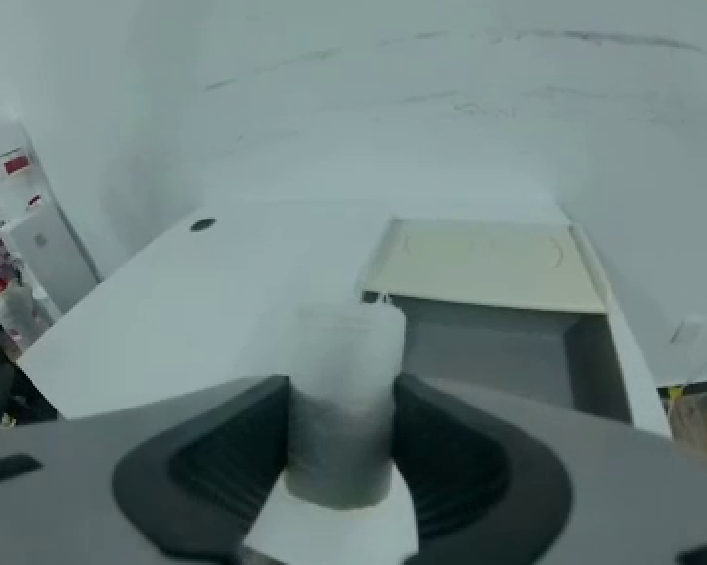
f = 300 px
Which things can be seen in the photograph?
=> Gripper jaws, a whitish cylinder, a white surface, a recessed compartment, a cream panel and a wall.
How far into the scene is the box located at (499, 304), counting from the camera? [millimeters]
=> 248 millimeters
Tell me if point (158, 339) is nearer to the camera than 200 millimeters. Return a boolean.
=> false
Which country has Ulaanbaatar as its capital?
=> Ulaanbaatar is the capital of Mongolia.
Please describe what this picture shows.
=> A dark-jawed gripper holds a whitish cylindrical object in front of a white surface with a partly covered recessed compartment, set against a pale wall.
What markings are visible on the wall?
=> The wall bears faint, dark horizontal scuff marks.
